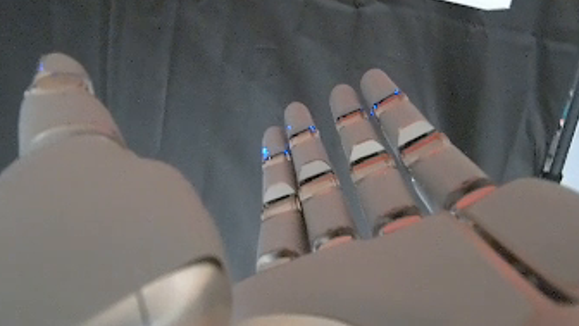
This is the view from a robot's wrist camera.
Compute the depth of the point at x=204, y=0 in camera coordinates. 56.8 cm
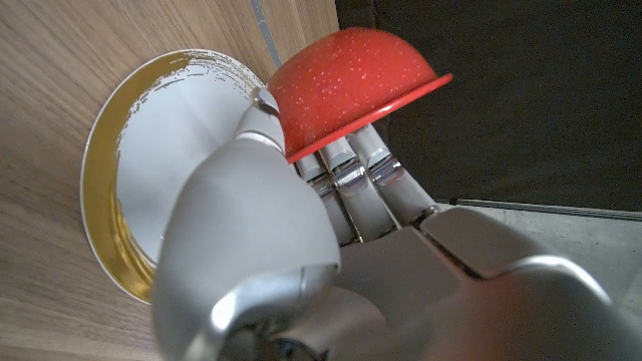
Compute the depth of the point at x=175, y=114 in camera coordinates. 20.7 cm
